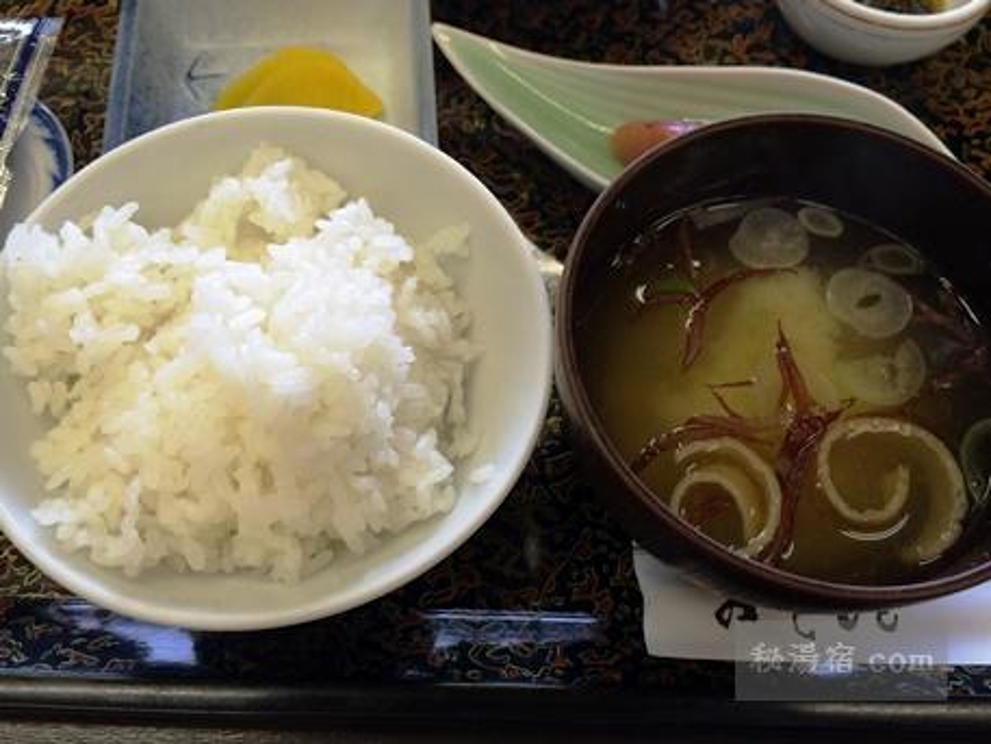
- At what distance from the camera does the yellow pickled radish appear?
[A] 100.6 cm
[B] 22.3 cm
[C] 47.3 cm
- [C]
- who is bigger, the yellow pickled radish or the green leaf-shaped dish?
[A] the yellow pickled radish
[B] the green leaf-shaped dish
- [B]
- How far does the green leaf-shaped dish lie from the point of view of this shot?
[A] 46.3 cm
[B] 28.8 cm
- [A]
